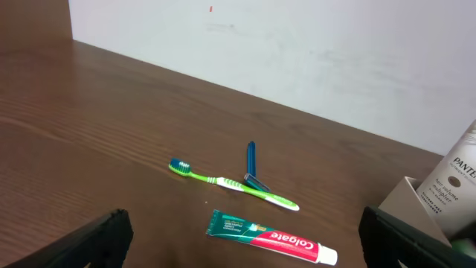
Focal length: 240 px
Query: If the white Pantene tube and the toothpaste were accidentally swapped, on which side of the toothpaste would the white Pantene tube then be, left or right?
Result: Left
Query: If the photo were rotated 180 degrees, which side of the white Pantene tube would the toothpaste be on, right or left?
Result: Right
